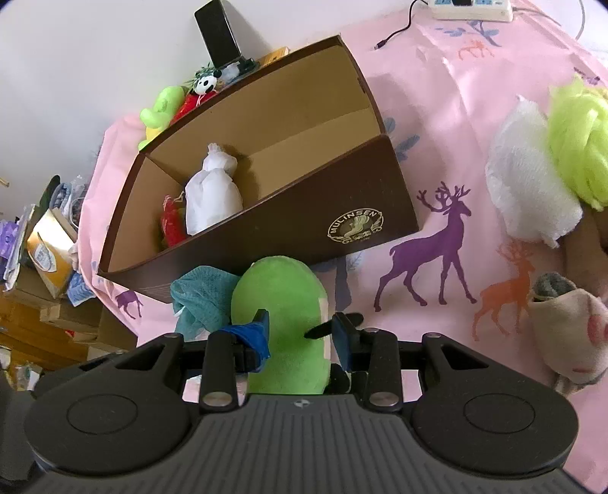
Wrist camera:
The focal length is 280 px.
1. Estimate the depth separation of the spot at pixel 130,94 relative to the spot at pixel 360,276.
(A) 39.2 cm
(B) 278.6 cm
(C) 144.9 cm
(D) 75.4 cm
(A) 39.2 cm
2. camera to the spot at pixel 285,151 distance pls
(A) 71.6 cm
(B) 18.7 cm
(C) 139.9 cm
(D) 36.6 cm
(D) 36.6 cm
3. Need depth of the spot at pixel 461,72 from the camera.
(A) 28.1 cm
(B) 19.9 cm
(A) 28.1 cm
